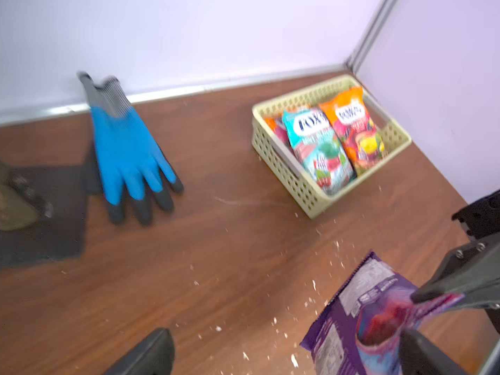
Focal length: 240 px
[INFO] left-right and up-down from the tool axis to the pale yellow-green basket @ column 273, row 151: Left: 16 millimetres, down: 33 millimetres.
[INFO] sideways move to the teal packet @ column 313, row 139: Right: 56 millimetres.
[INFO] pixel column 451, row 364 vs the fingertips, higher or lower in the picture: Lower.
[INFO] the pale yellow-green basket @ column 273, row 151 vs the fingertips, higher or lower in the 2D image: Higher.
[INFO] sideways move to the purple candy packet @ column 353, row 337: Right: 54 millimetres.
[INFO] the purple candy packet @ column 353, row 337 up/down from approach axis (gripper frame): Down: 81 millimetres.
